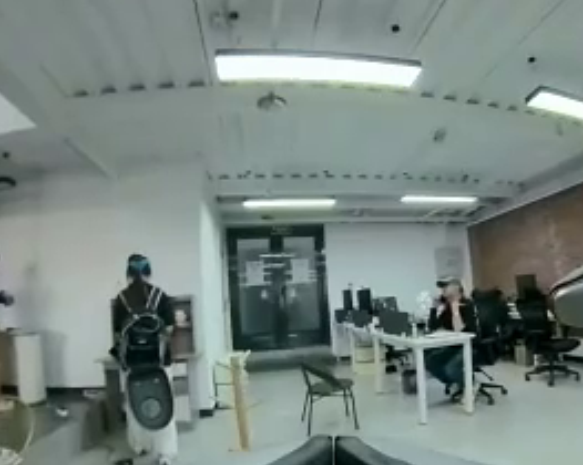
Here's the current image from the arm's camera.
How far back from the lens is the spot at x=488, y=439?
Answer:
about 1.9 m
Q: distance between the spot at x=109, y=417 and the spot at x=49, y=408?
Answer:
about 0.6 m
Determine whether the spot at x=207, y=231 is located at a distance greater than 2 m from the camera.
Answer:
yes
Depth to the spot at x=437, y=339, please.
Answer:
about 2.6 m
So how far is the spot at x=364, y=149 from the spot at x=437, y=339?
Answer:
about 2.3 m
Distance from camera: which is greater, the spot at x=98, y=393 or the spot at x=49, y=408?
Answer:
the spot at x=98, y=393
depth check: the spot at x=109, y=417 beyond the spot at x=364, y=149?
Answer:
no
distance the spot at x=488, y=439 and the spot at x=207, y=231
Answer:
about 3.6 m
